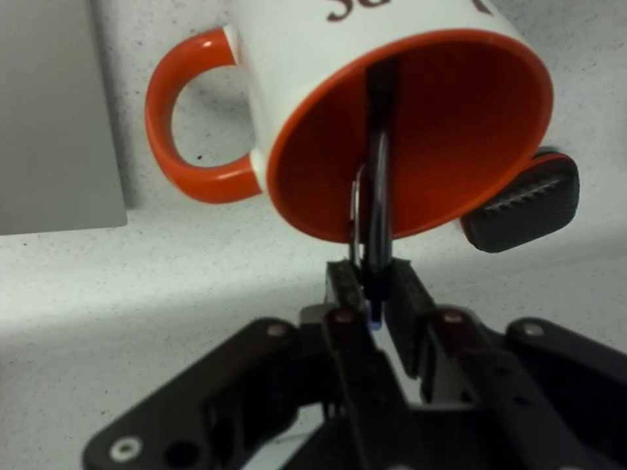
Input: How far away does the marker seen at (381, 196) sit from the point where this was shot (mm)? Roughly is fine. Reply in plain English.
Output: The camera is 155 mm from the marker seen at (381, 196).
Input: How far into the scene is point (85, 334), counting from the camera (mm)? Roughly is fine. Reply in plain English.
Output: 373 mm or so.
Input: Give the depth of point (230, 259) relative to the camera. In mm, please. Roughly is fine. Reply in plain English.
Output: Depth: 333 mm.
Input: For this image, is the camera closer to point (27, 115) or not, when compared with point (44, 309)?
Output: Yes.
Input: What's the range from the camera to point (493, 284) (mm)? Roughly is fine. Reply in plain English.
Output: Approximately 436 mm.
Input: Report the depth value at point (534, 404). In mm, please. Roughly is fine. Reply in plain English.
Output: Approximately 91 mm.
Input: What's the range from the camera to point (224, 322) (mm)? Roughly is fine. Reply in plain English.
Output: Point (224, 322) sits about 402 mm away.
